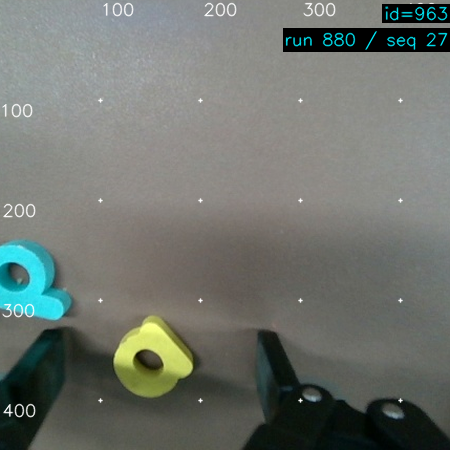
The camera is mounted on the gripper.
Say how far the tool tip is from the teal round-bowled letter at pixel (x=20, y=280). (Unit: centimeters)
Distance is 6.1 centimetres.

